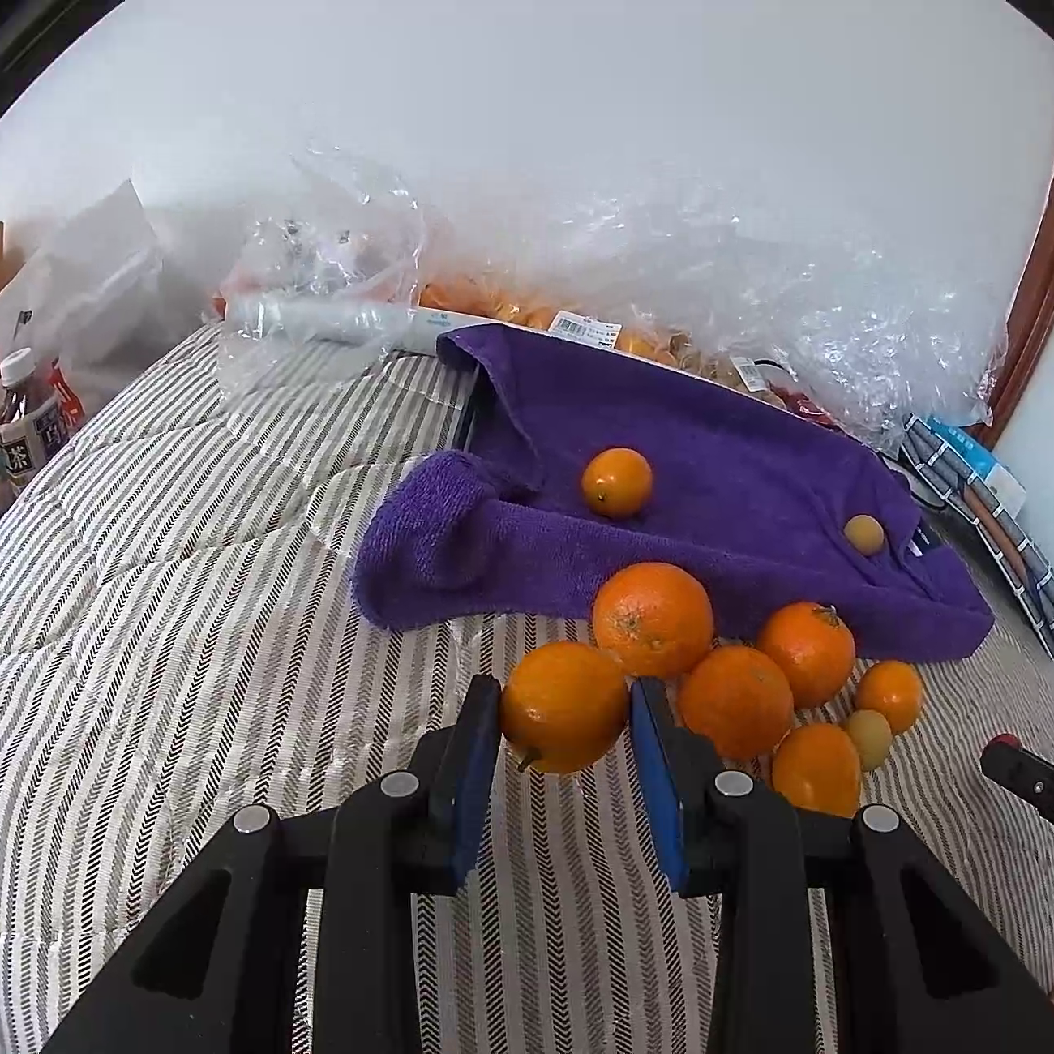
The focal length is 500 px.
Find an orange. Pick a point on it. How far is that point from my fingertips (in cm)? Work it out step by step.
Where the fingertips would meet: at (563, 691), depth: about 13.1 cm
Orange: at (563, 708), depth: about 10.3 cm
Forward = object depth - fingertip depth = 10.3 - 13.1 = -2.8 cm
Right of the fingertips: about 0.0 cm
Down from the fingertips: about -0.4 cm
Total distance = sqrt(forward^2 + right^2 + down^2) = sqrt((-2.8)^2 + 0.0^2 + (-0.4)^2) = 2.8 cm
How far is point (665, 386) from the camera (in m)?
0.337
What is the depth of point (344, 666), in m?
0.146
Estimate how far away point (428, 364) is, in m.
0.326
